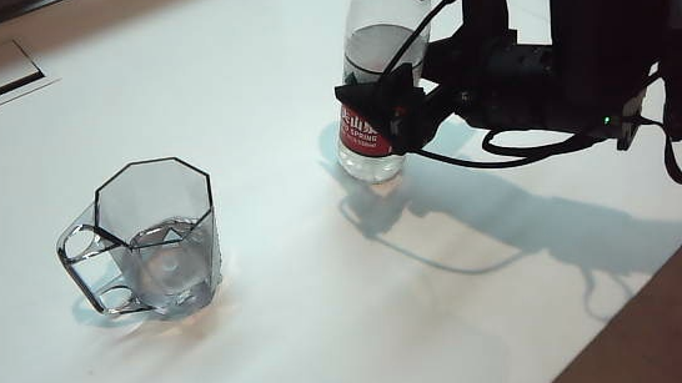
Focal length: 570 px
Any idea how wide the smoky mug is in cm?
10.4 centimeters
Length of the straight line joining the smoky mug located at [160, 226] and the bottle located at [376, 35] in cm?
I get 22.0 centimeters.
